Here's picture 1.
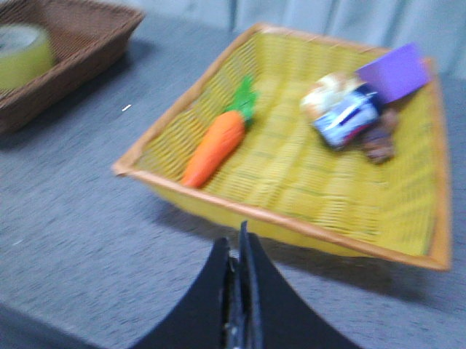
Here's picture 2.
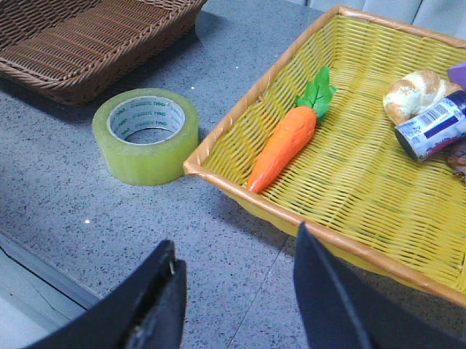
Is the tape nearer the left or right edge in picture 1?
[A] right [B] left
B

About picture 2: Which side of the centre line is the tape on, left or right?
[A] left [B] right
A

